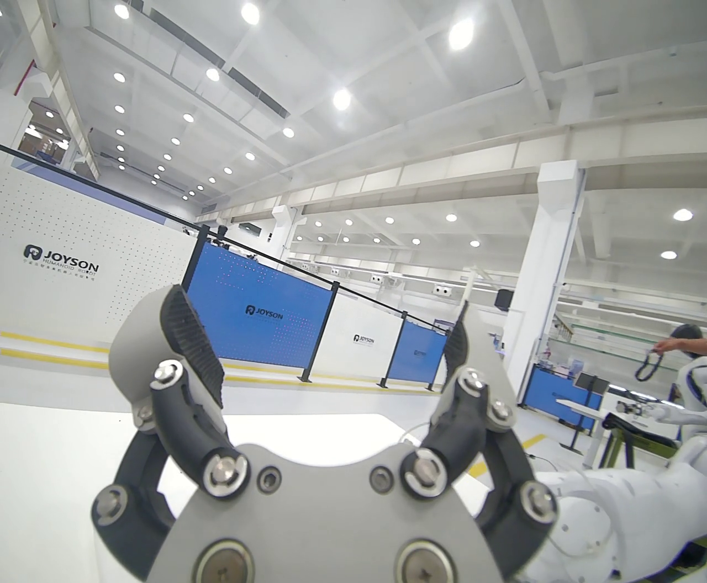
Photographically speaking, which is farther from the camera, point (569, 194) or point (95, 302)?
point (569, 194)

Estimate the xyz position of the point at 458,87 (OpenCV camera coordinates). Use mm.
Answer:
(1921, -3212, 3905)

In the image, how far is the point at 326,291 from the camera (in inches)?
113.96

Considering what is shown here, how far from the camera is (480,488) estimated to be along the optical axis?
63.0 cm

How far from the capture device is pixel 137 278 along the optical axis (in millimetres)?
1821

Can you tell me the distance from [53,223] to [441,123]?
17.971 feet

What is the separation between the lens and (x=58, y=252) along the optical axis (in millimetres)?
1533

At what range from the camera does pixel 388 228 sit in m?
7.344

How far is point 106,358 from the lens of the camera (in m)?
1.742

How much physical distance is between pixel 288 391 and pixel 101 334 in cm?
148.2

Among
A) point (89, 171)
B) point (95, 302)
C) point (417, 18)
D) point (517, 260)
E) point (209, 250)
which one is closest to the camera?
point (95, 302)

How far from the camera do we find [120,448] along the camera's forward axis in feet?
1.257

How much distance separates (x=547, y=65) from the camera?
10.267 ft

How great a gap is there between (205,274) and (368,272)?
5610mm

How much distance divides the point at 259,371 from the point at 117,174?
8693 mm

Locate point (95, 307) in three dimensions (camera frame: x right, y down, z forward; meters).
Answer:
(-1.614, 0.085, 1.703)

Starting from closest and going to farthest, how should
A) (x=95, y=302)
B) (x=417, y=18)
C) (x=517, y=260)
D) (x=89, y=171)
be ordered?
(x=95, y=302) < (x=417, y=18) < (x=517, y=260) < (x=89, y=171)

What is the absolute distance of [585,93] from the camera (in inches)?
126.54

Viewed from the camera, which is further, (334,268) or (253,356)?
(334,268)

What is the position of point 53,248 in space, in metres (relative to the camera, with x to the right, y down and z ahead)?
(-1.743, -0.285, 1.515)

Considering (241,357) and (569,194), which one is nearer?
(241,357)

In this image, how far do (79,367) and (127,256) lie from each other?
0.763 metres

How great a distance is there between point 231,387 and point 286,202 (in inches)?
276.50
